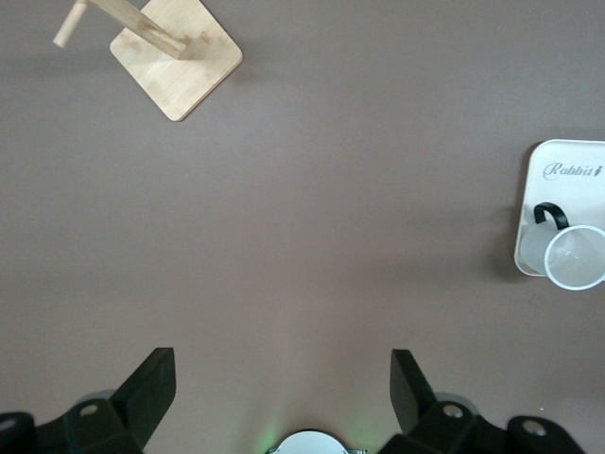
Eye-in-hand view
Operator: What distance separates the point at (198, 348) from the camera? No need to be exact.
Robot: 0.69 meters.
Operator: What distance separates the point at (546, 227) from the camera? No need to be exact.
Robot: 0.55 meters.
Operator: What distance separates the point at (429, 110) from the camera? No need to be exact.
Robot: 0.58 meters.
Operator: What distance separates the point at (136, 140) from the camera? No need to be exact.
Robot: 0.63 meters.
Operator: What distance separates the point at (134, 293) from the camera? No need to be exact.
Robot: 0.68 meters.
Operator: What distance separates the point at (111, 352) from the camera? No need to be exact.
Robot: 0.70 meters.
